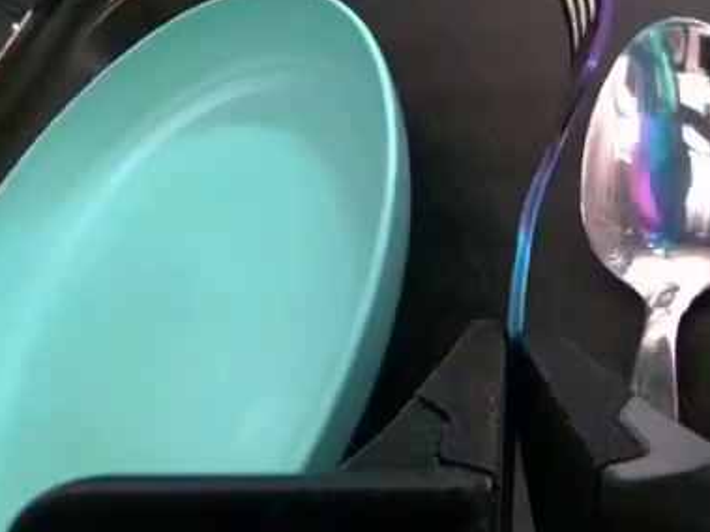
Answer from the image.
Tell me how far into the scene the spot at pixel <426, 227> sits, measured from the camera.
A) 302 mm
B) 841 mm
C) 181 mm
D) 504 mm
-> C
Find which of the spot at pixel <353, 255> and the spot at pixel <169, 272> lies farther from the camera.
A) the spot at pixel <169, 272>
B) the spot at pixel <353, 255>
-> A
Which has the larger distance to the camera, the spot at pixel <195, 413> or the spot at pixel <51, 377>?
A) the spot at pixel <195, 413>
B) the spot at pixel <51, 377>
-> B
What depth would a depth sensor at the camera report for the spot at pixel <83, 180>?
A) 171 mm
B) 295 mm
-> B
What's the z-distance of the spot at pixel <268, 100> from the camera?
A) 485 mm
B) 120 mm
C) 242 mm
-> C
